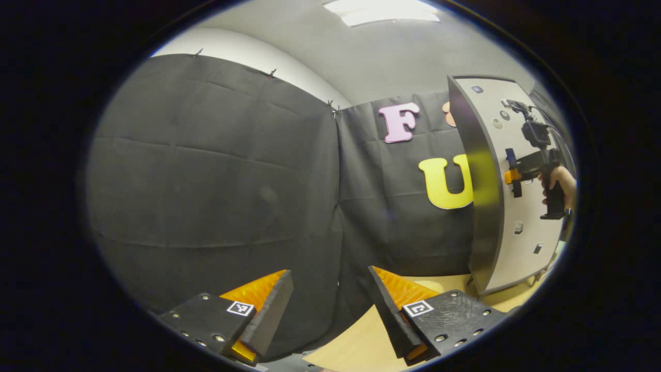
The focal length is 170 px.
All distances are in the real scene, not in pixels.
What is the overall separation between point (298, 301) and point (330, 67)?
9.616ft

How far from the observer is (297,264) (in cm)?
73.6

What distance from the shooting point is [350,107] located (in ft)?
4.024

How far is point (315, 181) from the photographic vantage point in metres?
0.964

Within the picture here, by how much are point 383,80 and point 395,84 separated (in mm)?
225

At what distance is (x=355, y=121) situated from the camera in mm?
1164

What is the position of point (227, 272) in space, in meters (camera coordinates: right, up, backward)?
(-0.385, -0.364, -0.462)

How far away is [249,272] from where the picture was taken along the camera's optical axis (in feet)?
1.736

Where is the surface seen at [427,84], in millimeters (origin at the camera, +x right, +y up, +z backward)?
(1593, 1887, -1809)

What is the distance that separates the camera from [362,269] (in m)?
0.947

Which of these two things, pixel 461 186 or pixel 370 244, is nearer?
pixel 461 186

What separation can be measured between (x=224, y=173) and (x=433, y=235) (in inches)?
41.98

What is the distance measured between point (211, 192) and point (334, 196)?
73.8 cm

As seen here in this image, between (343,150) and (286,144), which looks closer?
(286,144)

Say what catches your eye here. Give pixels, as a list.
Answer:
- handle (514, 173)
- tan tabletop (356, 341)

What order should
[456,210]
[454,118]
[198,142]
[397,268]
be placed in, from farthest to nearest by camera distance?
[397,268]
[456,210]
[454,118]
[198,142]

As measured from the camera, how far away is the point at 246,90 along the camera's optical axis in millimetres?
664

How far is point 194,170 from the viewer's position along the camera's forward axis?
452mm
